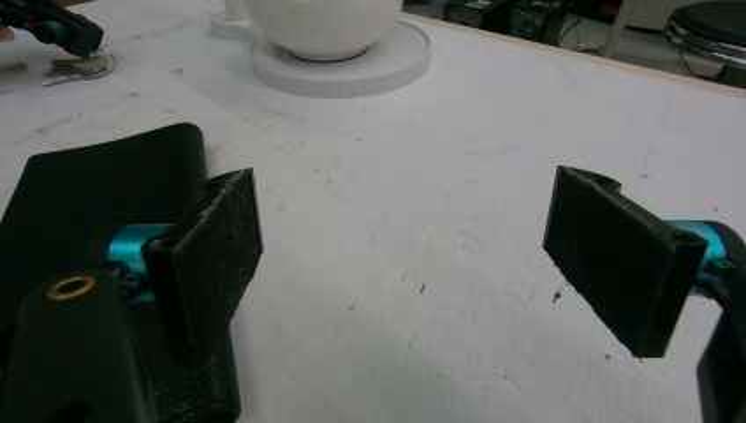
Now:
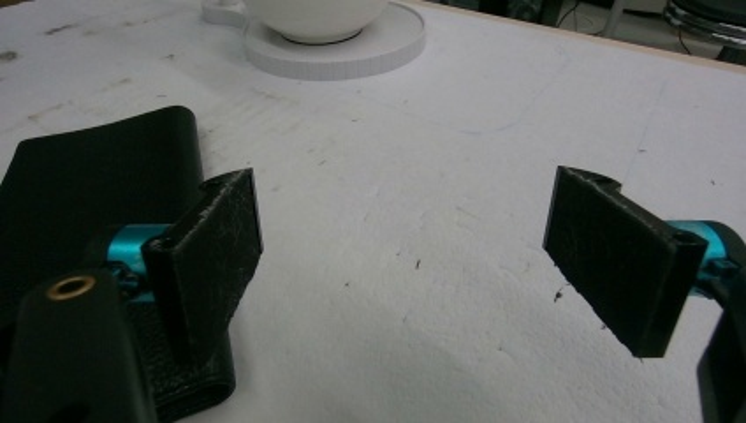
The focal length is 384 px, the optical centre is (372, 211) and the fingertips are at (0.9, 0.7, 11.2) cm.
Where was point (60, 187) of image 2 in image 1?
[68, 204]
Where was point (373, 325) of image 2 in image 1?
[378, 350]
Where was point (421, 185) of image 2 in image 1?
[426, 207]
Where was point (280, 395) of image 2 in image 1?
[285, 422]
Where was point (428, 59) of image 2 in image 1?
[434, 78]
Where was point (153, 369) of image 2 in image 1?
[160, 394]
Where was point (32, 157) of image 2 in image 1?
[41, 173]
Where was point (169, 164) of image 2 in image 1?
[177, 183]
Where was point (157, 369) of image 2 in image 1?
[164, 395]
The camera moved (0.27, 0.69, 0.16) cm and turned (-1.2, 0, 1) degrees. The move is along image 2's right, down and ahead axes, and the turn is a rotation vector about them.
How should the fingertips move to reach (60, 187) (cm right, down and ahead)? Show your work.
Same point in image 1: (68, 204)
Lens distortion: small
Corrected for the turn = (68, 204) rotated by (1.2, 0, -1) degrees = (68, 201)
Parallax in y = 201 − 187 = 14 px
Pixels from centre = 201 − 211 = -10 px
Depth = (focal length × move down − pixels from centre × move ahead) / parallax = (384 × 0.69 − (-10) × 0.16) / 14 = (264.96 − (-1.6)) / 14 = 266.56 / 14 = 19.0 cm
Right of the camera ≈ -15.6 cm
Down from the camera ≈ -1.2 cm
From the fingertips = (right, down, depth) − fingertips = (-15.6, -1.2, 19.0) − (0.9, 0.7, 11.2) = (-16.5, -1.9, 7.8) cm
Between the fingers? no
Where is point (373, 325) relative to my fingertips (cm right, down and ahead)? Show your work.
Same point in image 1: (378, 350)
Lens distortion: small
Corrected for the turn = (378, 350) rotated by (1.2, 0, -1) degrees = (380, 341)
Parallax in y = 341 − 325 = 16 px
Pixels from centre = 341 − 211 = 130 px
Depth = (focal length × move down − pixels from centre × move ahead) / parallax = (384 × 0.69 − 130 × 0.16) / 16 = (264.96 − 20.8) / 16 = 244.16 / 16 = 15.3 cm
Right of the camera = (x − centre x) × depth / focal length = (373 − 372) × 15.3 / 384 = 0.0 cm
Down from the camera = (y − centre y) × depth / focal length = (325 − 211) × 15.3 / 384 = 4.5 cm
From the fingertips = (right, down, depth) − fingertips = (0.0, 4.5, 15.3) − (0.9, 0.7, 11.2) = (-0.9, 3.8, 4.1) cm
Between the fingers? no
